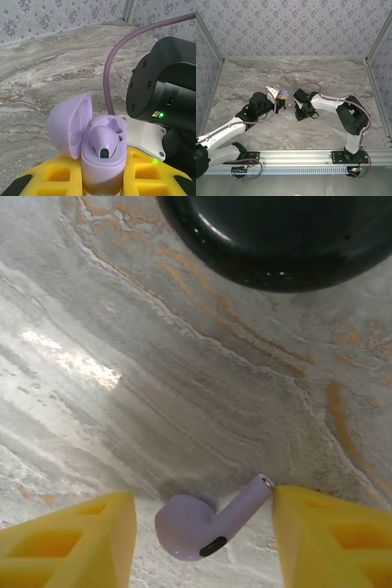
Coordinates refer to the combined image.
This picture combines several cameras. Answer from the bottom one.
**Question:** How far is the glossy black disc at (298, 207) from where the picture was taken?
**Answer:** Roughly 5.4 cm

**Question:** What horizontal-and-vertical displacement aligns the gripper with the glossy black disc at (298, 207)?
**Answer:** 1.4 cm right, 7.1 cm up

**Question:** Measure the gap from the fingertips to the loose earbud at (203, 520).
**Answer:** Roughly 0.4 cm

